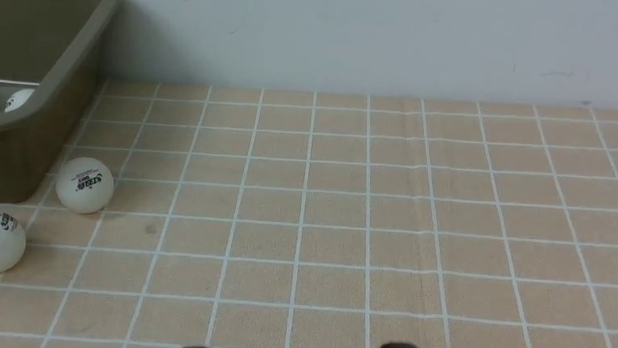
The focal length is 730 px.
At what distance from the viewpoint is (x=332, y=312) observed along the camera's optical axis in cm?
45.7

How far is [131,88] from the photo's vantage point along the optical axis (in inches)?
26.21

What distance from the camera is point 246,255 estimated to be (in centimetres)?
49.7

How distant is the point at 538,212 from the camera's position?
54.3 centimetres

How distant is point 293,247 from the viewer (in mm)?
505

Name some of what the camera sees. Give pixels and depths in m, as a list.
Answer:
- box (79, 56): 0.526 m

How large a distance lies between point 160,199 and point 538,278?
27.0 cm

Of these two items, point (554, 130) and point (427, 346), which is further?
point (554, 130)

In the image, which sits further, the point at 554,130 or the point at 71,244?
the point at 554,130

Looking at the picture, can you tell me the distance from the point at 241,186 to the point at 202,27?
0.550 feet

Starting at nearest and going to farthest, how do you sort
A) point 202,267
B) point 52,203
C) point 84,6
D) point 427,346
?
point 427,346, point 202,267, point 52,203, point 84,6

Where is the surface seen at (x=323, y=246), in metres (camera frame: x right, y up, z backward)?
(0.010, -0.050, -0.506)

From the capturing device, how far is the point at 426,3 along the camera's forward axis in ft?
2.024

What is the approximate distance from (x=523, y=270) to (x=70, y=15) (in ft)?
1.372

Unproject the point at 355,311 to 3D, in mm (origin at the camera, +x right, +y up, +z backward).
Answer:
(29, -86, -459)

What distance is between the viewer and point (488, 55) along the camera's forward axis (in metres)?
0.643

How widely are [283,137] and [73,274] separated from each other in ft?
0.704

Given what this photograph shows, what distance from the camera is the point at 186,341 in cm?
43.3
